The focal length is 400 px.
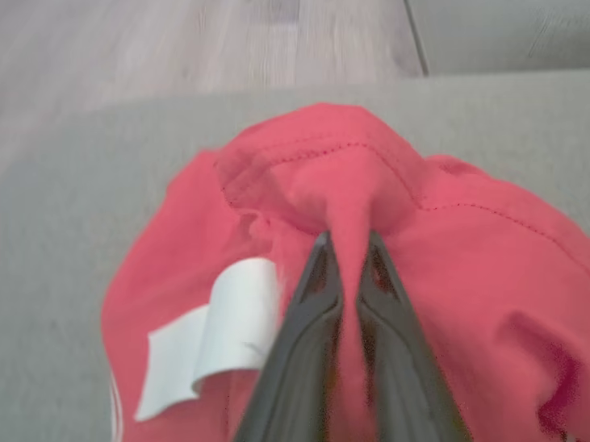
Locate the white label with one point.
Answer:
(219, 331)

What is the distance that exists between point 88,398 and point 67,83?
0.97 m

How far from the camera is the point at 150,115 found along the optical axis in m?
0.29

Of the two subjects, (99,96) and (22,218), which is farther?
(99,96)

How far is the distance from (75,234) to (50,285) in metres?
0.03

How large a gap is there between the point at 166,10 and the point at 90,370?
1.16m

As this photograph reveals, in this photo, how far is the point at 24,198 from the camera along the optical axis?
0.25 meters

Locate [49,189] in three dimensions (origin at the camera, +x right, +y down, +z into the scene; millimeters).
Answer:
(-147, -19, 256)

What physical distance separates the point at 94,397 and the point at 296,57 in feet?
2.91

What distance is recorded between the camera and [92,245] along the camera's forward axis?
224mm

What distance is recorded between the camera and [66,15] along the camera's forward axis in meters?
1.14

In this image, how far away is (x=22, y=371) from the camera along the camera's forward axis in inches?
7.47

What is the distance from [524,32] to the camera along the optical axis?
40.8 centimetres

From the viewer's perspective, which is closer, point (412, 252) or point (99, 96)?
point (412, 252)

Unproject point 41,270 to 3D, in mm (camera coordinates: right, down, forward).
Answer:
(-130, 26, 220)

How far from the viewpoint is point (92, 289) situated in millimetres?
208

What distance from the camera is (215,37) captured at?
100.7 centimetres

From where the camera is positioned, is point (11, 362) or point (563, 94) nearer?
point (11, 362)
